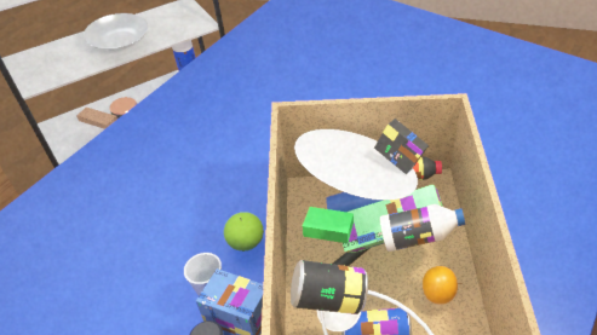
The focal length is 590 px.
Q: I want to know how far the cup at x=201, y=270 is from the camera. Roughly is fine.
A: 116 centimeters
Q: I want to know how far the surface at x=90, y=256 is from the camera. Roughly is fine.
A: 125 centimeters
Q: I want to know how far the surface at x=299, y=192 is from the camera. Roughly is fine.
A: 132 centimeters
